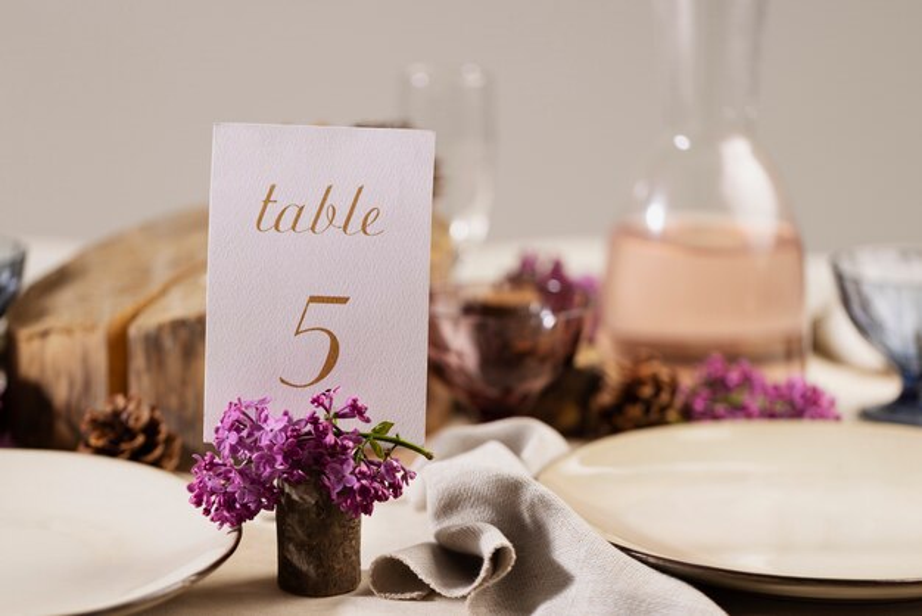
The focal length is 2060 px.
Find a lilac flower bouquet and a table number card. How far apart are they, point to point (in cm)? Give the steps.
Lilac flower bouquet: pixel (298, 459), depth: about 93.9 cm
Table number card: pixel (320, 268), depth: about 97.2 cm
Gap across the image: about 8.8 cm
Depth gap = 97.2 - 93.9 = 3.3 cm
Distance = sqrt(gap across the image^2 + depth gap^2) = sqrt(8.8^2 + 3.3^2) = 9.4 cm
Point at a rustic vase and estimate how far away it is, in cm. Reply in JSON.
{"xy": [315, 543], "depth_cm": 96.9}
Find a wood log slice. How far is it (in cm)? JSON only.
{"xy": [173, 358], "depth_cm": 120.9}
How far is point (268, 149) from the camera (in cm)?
96.5
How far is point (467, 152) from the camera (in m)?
1.53
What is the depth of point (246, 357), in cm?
97.2
